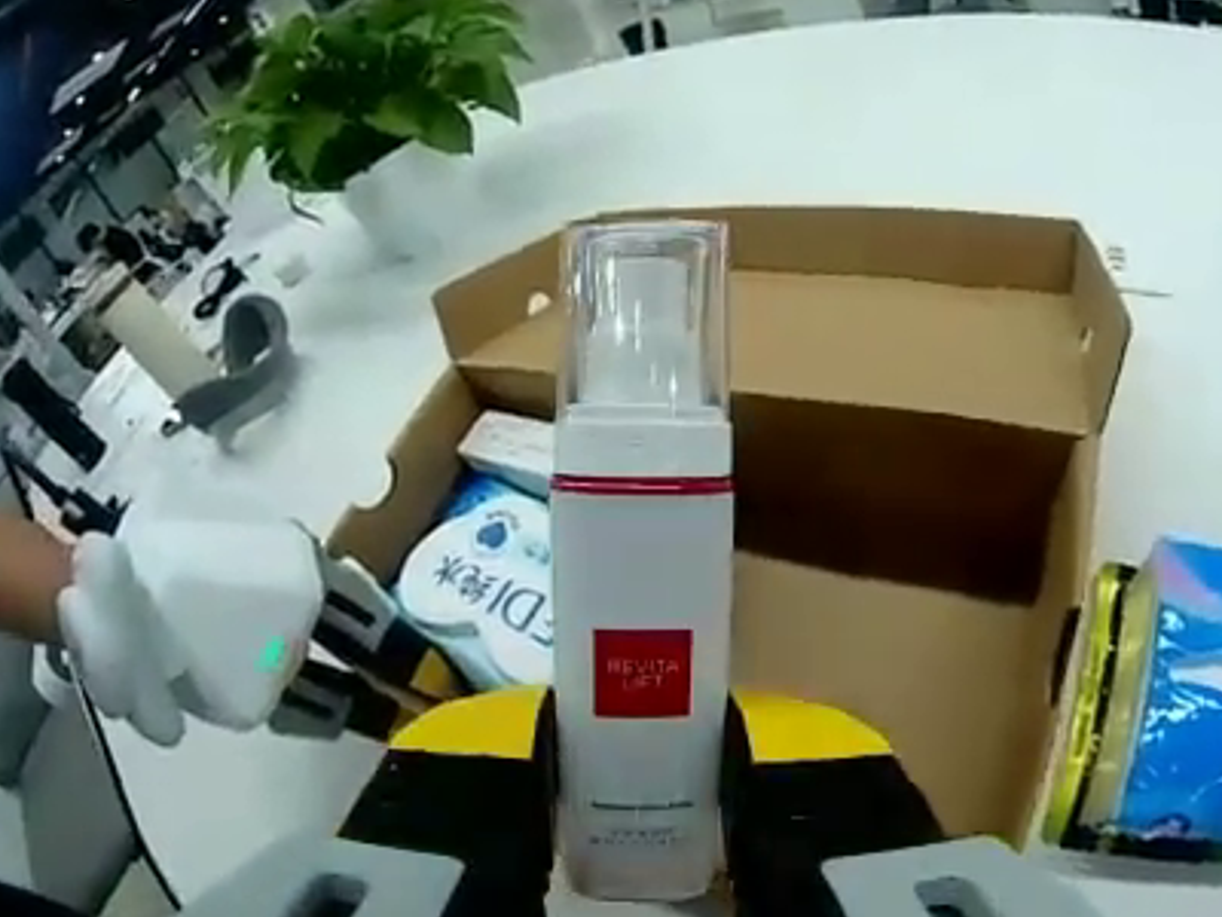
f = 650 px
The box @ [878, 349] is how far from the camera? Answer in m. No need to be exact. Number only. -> 0.25
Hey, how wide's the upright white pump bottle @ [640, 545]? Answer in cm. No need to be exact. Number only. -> 3
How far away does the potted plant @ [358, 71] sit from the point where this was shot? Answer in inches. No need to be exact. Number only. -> 21
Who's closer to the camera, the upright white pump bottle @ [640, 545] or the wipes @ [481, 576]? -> upright white pump bottle
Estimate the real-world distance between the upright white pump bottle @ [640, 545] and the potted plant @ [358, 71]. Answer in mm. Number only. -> 629
